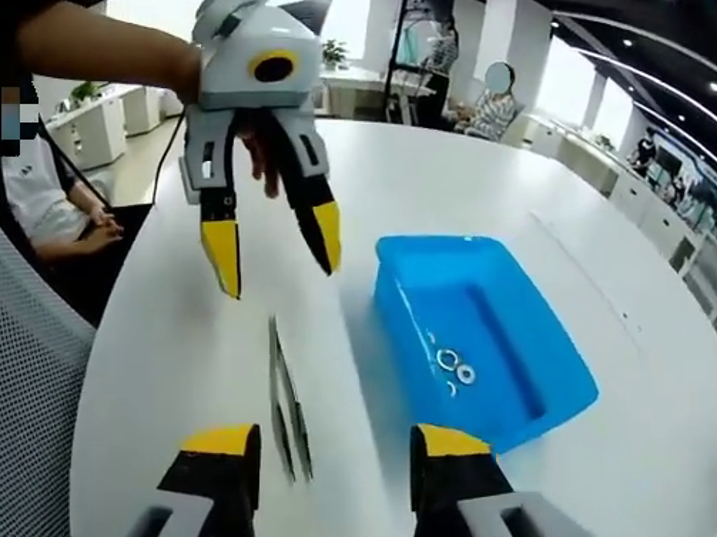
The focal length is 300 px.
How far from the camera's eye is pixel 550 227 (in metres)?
0.433

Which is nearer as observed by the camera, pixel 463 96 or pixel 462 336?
pixel 462 336

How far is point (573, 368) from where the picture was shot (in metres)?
0.163

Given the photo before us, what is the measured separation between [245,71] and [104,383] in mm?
229

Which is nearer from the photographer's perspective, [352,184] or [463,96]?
[352,184]

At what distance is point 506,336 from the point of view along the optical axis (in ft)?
0.757

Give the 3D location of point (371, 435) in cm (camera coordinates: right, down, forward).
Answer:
(0.9, 10.1, 16.3)

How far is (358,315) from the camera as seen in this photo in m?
0.235

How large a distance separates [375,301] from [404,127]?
0.648 metres

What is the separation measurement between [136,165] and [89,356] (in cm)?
294.4

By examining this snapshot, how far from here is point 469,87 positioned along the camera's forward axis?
3404 millimetres

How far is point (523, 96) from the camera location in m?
3.323

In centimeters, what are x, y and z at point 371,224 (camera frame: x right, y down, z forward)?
(1.5, -5.0, 34.1)

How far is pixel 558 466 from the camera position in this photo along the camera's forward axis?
148mm

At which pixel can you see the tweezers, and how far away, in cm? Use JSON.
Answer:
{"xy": [295, 408], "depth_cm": 16.9}

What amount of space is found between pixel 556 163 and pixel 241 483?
1.238 meters

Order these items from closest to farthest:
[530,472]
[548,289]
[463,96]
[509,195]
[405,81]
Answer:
1. [530,472]
2. [548,289]
3. [509,195]
4. [405,81]
5. [463,96]

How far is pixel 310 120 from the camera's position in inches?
7.94
